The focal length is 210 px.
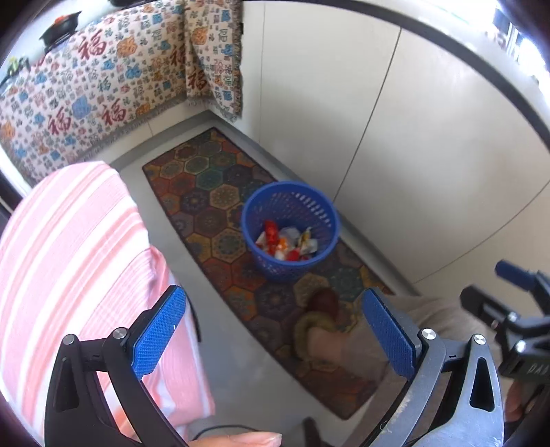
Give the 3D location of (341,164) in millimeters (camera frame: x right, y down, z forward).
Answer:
(203, -195, 613)

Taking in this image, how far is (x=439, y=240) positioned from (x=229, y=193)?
80.6cm

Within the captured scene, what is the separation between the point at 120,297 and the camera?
0.221 metres

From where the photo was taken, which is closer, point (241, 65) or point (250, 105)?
point (241, 65)

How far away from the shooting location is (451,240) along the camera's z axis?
1.270 feet

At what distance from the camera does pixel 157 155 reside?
1.050m

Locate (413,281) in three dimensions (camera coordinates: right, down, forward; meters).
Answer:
(0.436, 0.162, 0.561)

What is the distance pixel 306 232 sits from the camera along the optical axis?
2.253 feet

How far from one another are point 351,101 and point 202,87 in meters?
0.773

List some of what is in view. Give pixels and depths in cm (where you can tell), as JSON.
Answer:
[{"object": "pink striped cloth", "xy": [69, 258]}, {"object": "blue mesh wastebasket", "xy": [290, 228]}, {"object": "patterned hexagon runner", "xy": [206, 192], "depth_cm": 91.7}]

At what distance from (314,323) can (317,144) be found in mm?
562

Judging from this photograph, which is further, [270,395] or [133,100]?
[133,100]

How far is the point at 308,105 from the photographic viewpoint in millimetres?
578

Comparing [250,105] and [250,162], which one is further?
[250,162]

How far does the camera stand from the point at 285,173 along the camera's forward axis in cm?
97.7

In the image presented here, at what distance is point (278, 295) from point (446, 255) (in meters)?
0.539

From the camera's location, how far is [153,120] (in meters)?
0.855

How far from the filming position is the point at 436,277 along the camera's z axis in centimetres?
46.7
